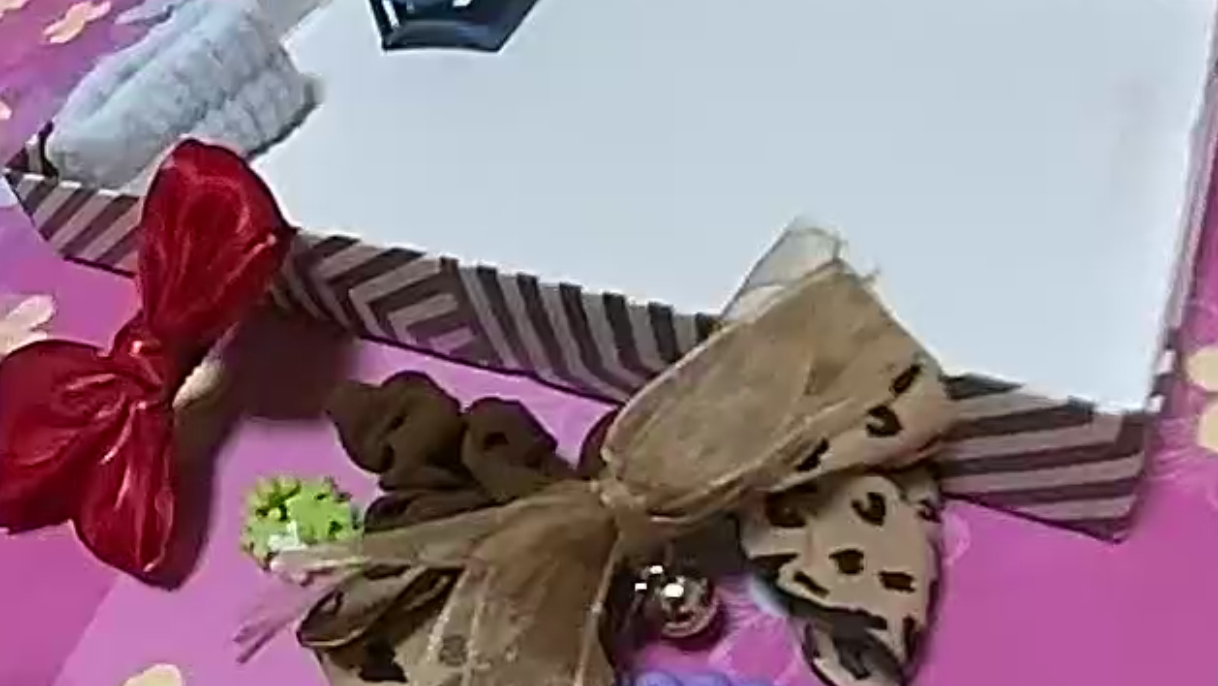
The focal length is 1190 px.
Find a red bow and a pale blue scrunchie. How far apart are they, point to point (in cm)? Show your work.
Red bow: pixel (117, 384), depth ≈ 27.2 cm
Pale blue scrunchie: pixel (204, 103), depth ≈ 35.5 cm
Difference across the image ≈ 9.1 cm
Depth difference = 35.5 − 27.2 = 8.3 cm
Total distance = √(difference across the image² + depth difference²) = √(9.1² + 8.3²) = 12.3 cm
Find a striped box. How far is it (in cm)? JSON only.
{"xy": [610, 326], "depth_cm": 24.1}
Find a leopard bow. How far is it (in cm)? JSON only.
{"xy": [610, 617], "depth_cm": 20.1}
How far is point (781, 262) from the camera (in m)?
0.218
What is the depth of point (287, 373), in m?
0.302
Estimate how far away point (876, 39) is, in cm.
33.9
